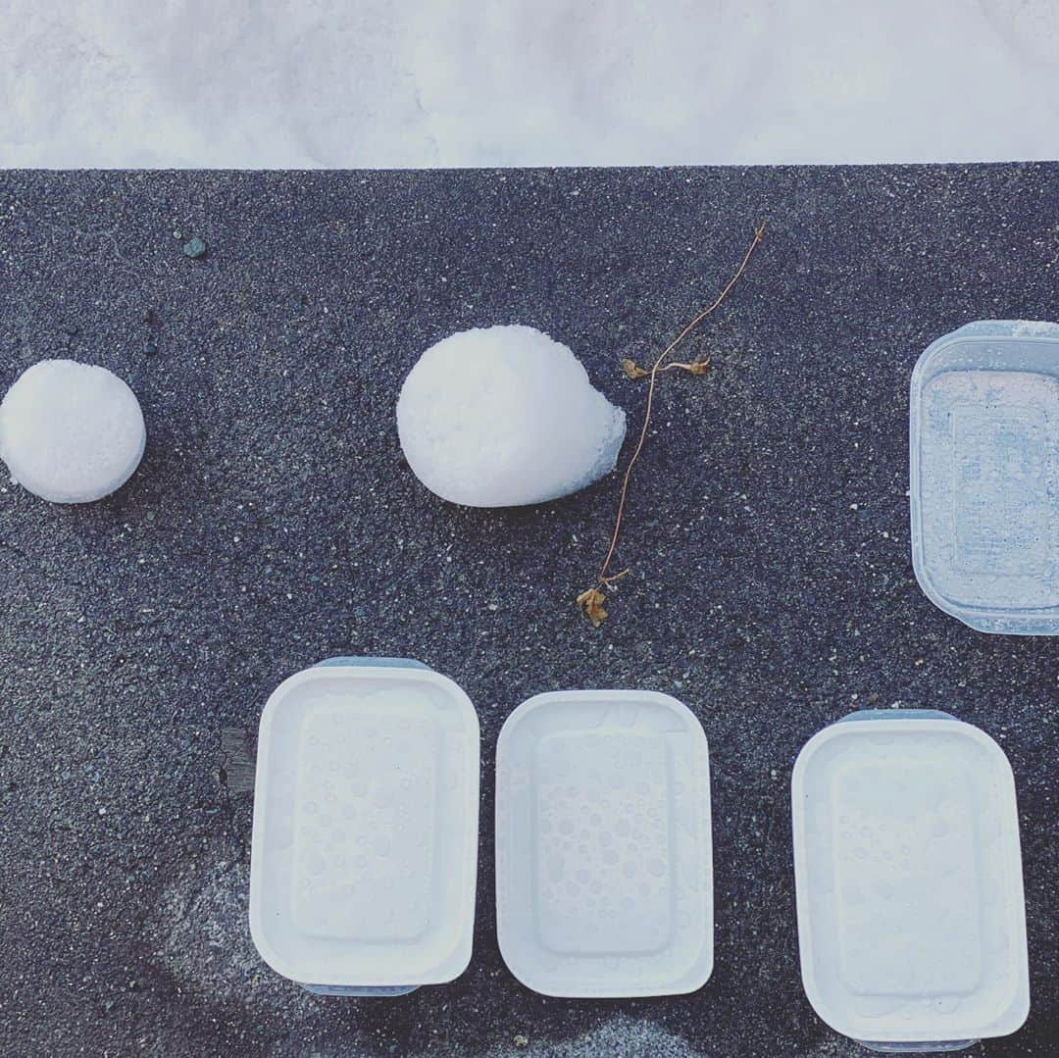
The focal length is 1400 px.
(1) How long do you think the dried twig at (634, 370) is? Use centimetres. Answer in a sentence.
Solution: The real-world length of the dried twig at (634, 370) comes to approximately 22.5 cm.
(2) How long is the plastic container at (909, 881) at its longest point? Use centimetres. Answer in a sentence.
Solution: The longest measurement of the plastic container at (909, 881) is around 16.6 cm.
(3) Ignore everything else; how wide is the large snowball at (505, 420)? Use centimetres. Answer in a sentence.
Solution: A gripper closing on the large snowball at (505, 420) needs an opening of about 11.5 cm.
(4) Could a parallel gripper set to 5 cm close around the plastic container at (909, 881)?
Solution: no
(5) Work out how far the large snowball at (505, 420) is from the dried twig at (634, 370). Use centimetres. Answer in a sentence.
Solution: The vector from the large snowball at (505, 420) to the dried twig at (634, 370) has a length of 9.4 cm.
